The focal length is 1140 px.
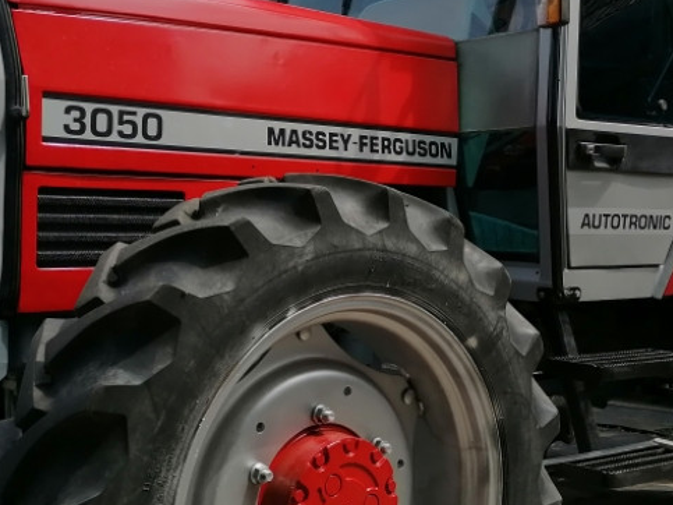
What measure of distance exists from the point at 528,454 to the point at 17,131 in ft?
4.18

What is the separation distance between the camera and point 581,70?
3095mm

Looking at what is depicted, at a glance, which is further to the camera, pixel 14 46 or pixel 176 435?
pixel 14 46

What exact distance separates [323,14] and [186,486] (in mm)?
1353

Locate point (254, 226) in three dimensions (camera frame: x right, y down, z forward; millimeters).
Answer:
(-150, -48, 2099)

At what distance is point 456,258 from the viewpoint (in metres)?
2.41

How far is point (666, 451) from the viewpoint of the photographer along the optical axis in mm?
3176

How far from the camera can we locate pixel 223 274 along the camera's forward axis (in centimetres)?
206

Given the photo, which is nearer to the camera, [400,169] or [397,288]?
[397,288]

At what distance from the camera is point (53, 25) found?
2.38 m

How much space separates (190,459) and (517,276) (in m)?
1.35

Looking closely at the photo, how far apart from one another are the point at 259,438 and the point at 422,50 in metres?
1.24

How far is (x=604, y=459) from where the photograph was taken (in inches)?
119

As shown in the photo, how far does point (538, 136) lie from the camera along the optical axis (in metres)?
3.01

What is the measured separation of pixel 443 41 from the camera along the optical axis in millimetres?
3125

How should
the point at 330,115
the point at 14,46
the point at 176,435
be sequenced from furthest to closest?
1. the point at 330,115
2. the point at 14,46
3. the point at 176,435

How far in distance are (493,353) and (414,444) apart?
0.30m

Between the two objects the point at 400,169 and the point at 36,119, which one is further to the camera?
the point at 400,169

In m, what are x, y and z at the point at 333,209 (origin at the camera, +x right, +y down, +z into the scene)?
(0.00, -0.08, 2.21)

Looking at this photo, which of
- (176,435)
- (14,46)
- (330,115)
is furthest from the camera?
(330,115)

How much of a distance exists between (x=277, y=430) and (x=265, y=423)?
38 millimetres

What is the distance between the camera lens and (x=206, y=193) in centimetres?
246

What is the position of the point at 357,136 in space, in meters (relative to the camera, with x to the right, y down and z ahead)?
(0.05, -0.29, 2.88)
